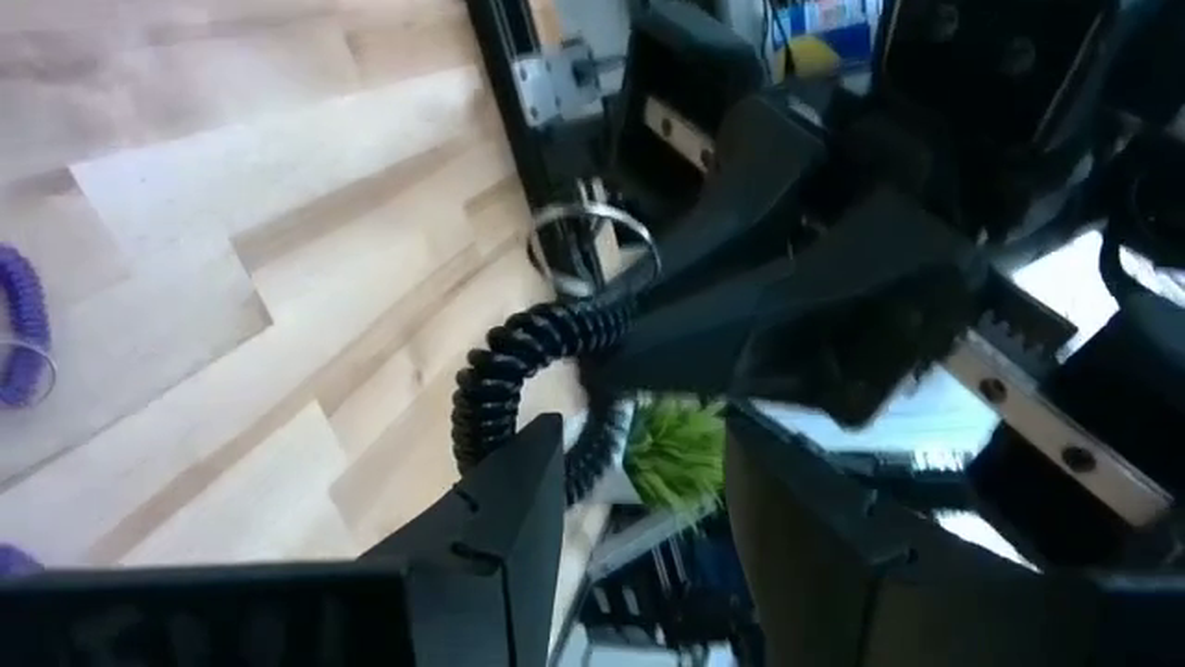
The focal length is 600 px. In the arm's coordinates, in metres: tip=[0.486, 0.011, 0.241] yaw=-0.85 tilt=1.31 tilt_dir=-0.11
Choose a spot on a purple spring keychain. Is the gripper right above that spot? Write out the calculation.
Purple spring keychain: pixel (26, 364)
Where the gripper would land: left of the picture
Offset right in the picture ≈ 0.004 m
Offset up in the picture ≈ 0.041 m
Picture right, in the arm's axes = (cos(yaw), sin(yaw)) = (cos(-0.85), sin(-0.85)) = (0.660, -0.751)
Picture up, in the arm's axes = (-sin(yaw), cos(yaw)) = (0.751, 0.660)
Move = offset right × picture right + offset up × picture up = 0.004 × (0.660, -0.751) + 0.041 × (0.751, 0.660) = (0.033, 0.024) m
Goal = tip + move = (0.486, 0.011) + (0.033, 0.024) = (0.519, 0.035) m
Distance to move = √(0.033² + 0.024²) = 0.041 m
Lined up (within 0.02 m)? 0.041 ≥ 0.02, so no
